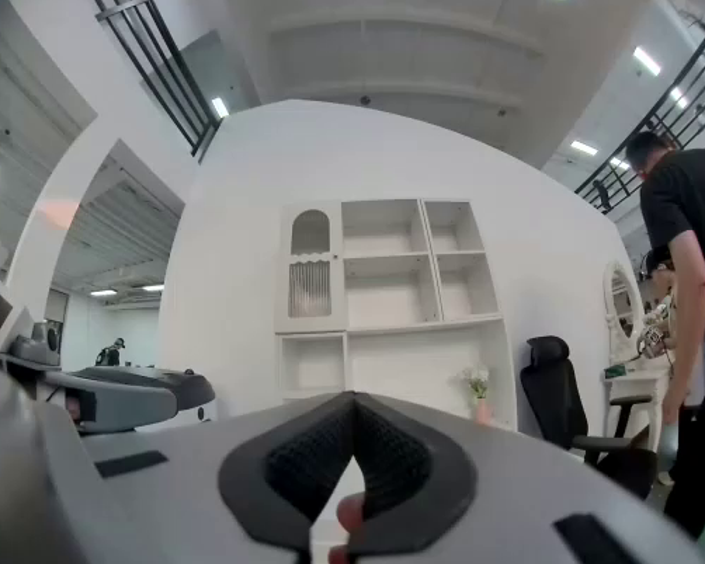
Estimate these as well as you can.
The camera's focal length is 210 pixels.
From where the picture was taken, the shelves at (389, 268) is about 108.1 cm away.
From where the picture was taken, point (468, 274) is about 108.6 cm away.
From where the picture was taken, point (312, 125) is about 175.5 cm away.
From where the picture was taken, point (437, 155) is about 150.8 cm away.
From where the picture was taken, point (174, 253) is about 138.2 cm away.
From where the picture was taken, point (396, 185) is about 140.1 cm away.
